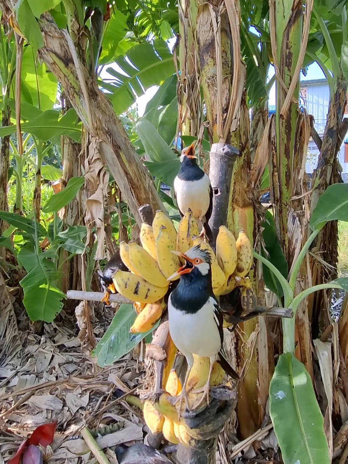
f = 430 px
Q: To grasp the ripe banana with spots at (137, 287), what opening width is needed?
A: 4 cm
Q: Tell me which is bigger: the bunch of yellow bananas at (167, 264) or the horizontal wooden branch at (122, 299).
A: The horizontal wooden branch
Q: What depth would a depth sensor at the camera report for the horizontal wooden branch at (122, 299)?
A: 76 cm
